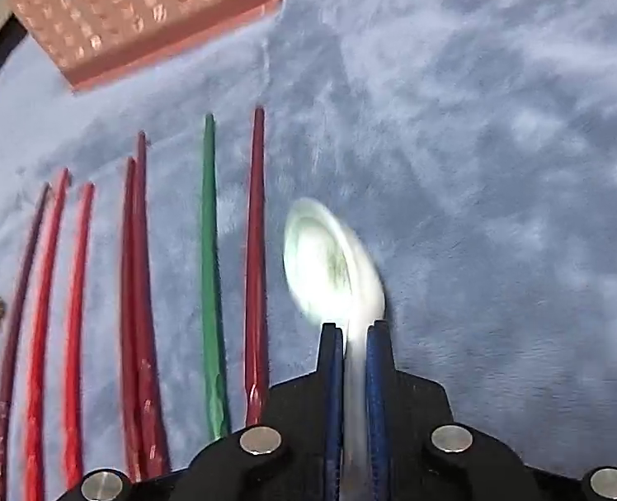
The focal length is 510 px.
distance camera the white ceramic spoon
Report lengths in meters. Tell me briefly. Measured from the camera, the white ceramic spoon is 0.170 m away.
